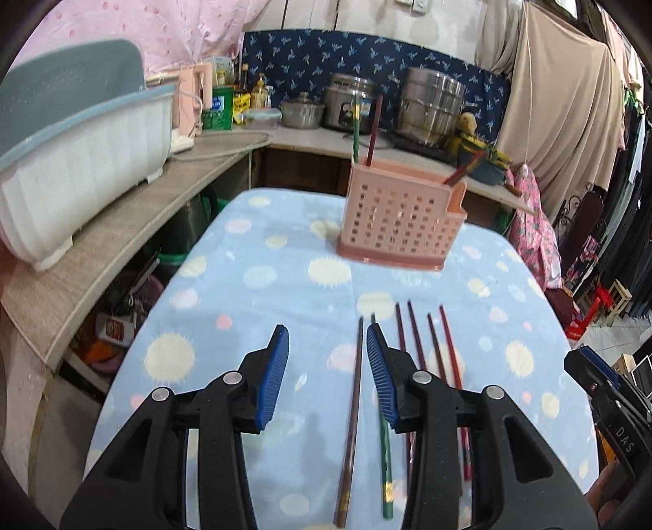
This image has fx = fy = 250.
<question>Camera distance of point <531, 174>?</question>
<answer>about 35.6 inches</answer>
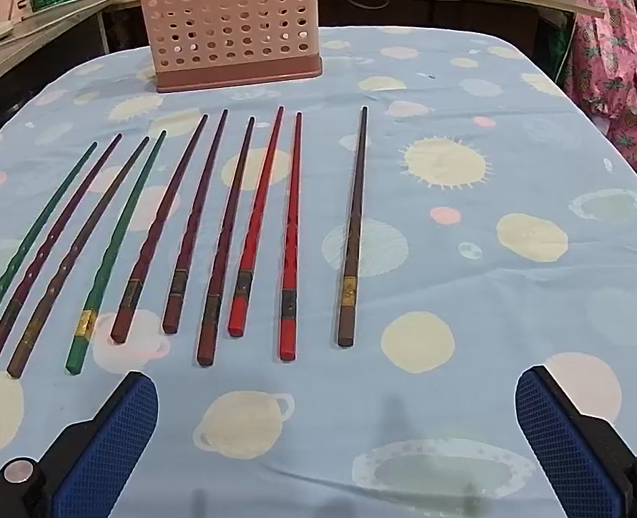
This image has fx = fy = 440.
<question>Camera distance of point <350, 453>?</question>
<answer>about 6.7 inches</answer>
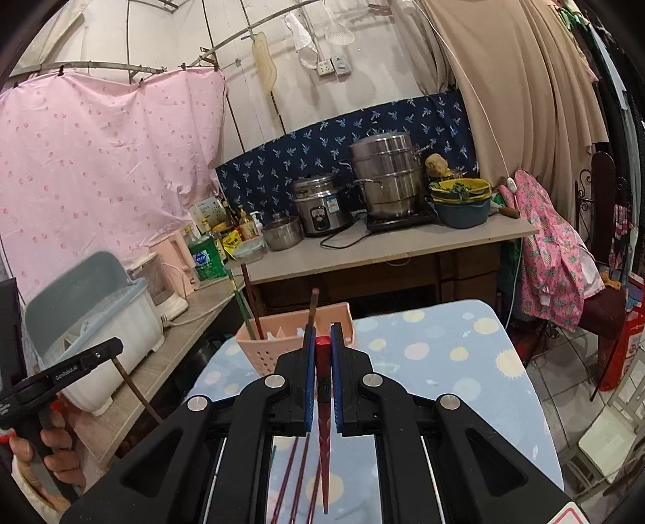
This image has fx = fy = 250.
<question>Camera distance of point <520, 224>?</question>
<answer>about 26.6 inches</answer>
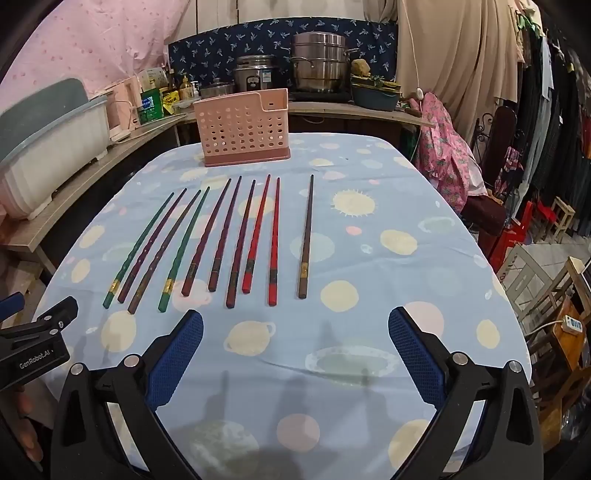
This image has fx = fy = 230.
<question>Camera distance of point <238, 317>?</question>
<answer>about 7.6 inches</answer>
